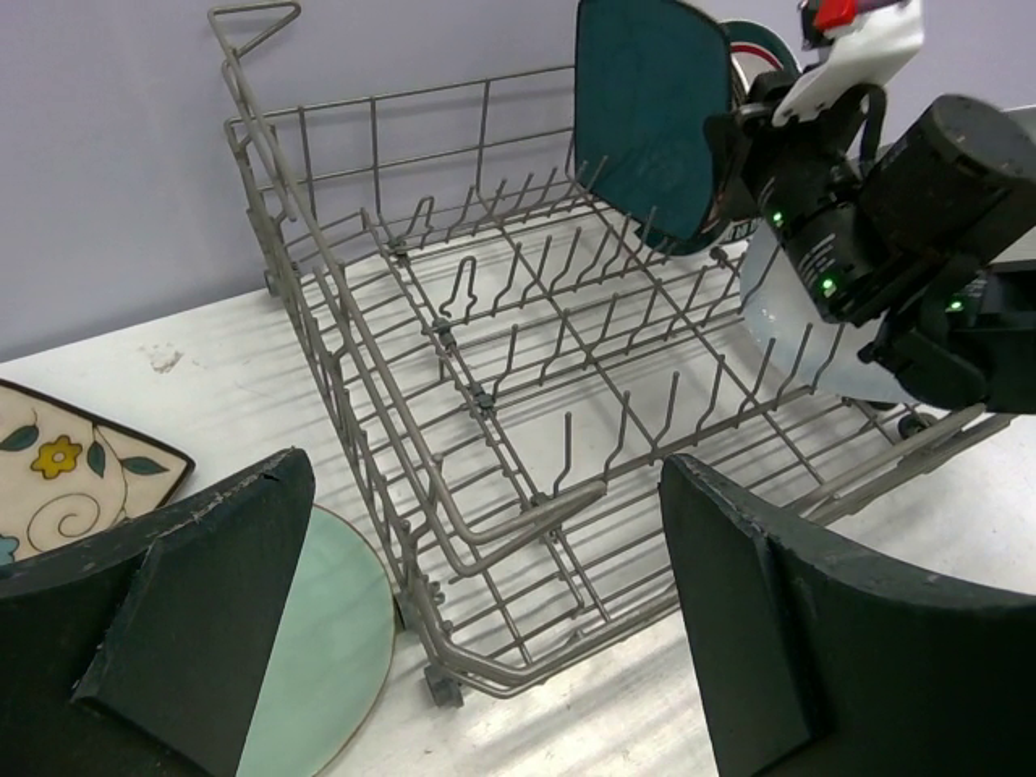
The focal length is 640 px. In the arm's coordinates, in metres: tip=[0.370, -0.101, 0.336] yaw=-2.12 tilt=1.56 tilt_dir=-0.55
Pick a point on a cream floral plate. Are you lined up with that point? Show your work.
Cream floral plate: pixel (81, 473)
Going straight down, the gripper lands at: (444, 736)
Error right in the picture: about -0.281 m
Error up in the picture: about 0.167 m
Picture right, in the arm's axes = (cos(yaw), sin(yaw)) = (cos(-2.12), sin(-2.12)) = (-0.522, -0.853)
Picture up, in the arm's axes = (-sin(yaw), cos(yaw)) = (0.853, -0.522)
Move = error right * picture right + error up * picture up = -0.281 * (-0.522, -0.853) + 0.167 * (0.853, -0.522) = (0.289, 0.153) m
Goal = tip + move = (0.370, -0.101) + (0.289, 0.153) = (0.659, 0.052) m
Distance to move = sqrt(0.289^2 + 0.153^2) = 0.327 m
Lined up (within 0.02 m)? 0.327 >= 0.02, so no
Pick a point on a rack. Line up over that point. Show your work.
Rack: pixel (512, 356)
Going straight down, the gripper lands at: (444, 736)
Error right in the picture: about 0.037 m
Error up in the picture: about 0.268 m
Picture right, in the arm's axes = (cos(yaw), sin(yaw)) = (cos(-2.12), sin(-2.12)) = (-0.522, -0.853)
Picture up, in the arm's axes = (-sin(yaw), cos(yaw)) = (0.853, -0.522)
Move = error right * picture right + error up * picture up = 0.037 * (-0.522, -0.853) + 0.268 * (0.853, -0.522) = (0.209, -0.171) m
Goal = tip + move = (0.370, -0.101) + (0.209, -0.171) = (0.579, -0.272) m
Distance to move = sqrt(0.209^2 + (-0.171)^2) = 0.270 m
Lined up before the move (within 0.02 m)? 0.270 >= 0.02, so no
